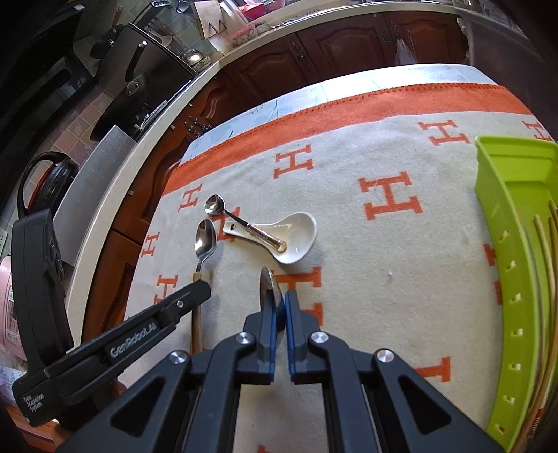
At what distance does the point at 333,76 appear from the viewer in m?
0.678

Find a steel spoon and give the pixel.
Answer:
(269,282)

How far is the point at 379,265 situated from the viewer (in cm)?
13.5

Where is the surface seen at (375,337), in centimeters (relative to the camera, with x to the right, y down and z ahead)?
(6.1, 6.2, 11.5)

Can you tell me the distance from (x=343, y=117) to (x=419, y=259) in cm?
19.4

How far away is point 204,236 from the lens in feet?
0.689

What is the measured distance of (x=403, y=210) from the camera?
14.2 cm

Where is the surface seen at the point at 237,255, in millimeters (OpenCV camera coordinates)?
(-40, 14, 202)

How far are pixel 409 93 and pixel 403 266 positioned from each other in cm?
23.7

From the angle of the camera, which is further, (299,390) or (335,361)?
(299,390)

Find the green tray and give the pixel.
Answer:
(513, 195)

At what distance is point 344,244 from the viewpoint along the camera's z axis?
15.5 centimetres

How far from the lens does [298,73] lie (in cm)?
69.0

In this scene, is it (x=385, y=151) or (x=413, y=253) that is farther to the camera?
(x=385, y=151)

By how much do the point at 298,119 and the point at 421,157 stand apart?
0.589 ft

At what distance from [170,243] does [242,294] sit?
0.534 ft

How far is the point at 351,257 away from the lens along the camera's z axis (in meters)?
0.148

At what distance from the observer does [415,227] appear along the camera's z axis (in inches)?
5.23

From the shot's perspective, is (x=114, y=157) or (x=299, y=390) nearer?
(x=299, y=390)
